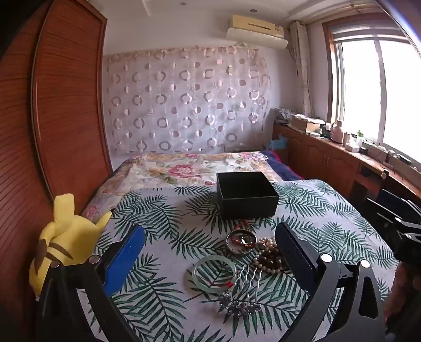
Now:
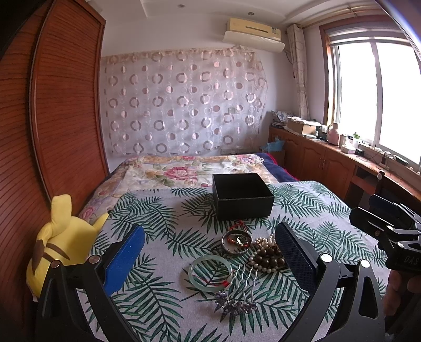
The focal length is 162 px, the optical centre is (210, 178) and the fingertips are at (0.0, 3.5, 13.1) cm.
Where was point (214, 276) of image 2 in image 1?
[218, 277]
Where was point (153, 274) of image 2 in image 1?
[156, 274]
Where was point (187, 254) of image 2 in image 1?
[190, 254]
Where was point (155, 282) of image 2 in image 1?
[158, 283]
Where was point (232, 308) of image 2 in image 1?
[235, 310]
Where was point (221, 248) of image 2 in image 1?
[225, 248]
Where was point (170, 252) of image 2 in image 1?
[174, 253]
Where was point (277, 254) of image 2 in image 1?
[281, 254]
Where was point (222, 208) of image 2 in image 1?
[226, 207]
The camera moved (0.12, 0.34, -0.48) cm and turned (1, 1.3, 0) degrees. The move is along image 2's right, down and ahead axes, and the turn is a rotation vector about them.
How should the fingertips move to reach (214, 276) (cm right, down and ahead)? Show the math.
Same point in image 1: (218, 277)
Lens distortion: too large to triangulate
Depth by eye ≈ 22.8 cm
Right of the camera ≈ 0.6 cm
Down from the camera ≈ 15.7 cm
Offset = (right, down, depth) − fingertips = (0.6, 15.7, 22.8) − (0.0, 3.5, 13.1) = (0.6, 12.2, 9.7) cm
Between the fingers? no
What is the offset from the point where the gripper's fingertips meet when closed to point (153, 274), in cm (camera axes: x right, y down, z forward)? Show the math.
Same point in image 1: (156, 274)
Lens distortion: too large to triangulate
Depth by eye ≈ 22.3 cm
Right of the camera ≈ -9.5 cm
Down from the camera ≈ 15.9 cm
Offset = (right, down, depth) − fingertips = (-9.5, 15.9, 22.3) − (0.0, 3.5, 13.1) = (-9.5, 12.4, 9.2) cm
Between the fingers? no
